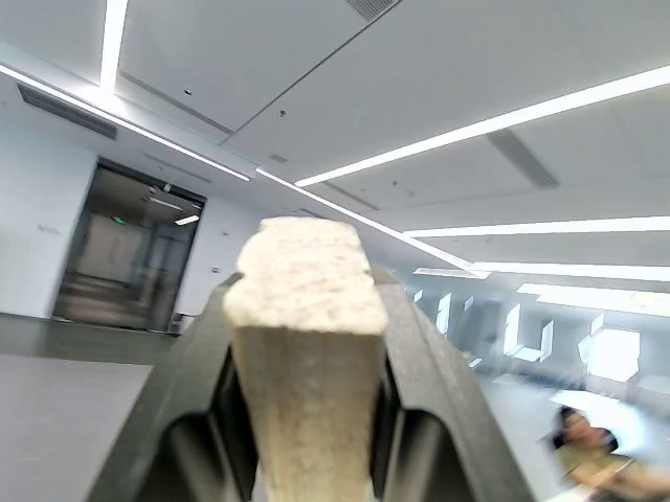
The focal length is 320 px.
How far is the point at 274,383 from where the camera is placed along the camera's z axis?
58 millimetres

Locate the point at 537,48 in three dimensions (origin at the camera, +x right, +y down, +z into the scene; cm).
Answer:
(100.0, -104.7, 153.3)

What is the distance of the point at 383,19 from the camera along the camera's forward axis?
1.552m

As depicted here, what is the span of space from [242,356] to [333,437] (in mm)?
25

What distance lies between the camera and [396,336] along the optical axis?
6.5 cm

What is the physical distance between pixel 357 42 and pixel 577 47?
106.1 cm

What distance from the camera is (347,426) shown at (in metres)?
0.062

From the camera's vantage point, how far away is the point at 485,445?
2.18 inches

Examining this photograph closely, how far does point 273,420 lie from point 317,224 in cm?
4.7

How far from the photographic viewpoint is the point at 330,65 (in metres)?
1.906

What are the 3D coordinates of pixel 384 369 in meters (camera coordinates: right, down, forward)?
(0.010, 0.020, 0.061)

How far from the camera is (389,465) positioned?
2.42 inches

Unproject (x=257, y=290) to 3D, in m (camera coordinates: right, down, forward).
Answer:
(-0.014, 0.005, 0.060)

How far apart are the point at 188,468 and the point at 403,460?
0.038 metres

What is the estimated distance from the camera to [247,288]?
0.061 m

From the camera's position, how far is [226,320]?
0.064 m

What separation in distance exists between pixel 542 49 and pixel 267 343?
2083 millimetres

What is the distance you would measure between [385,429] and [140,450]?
43 mm
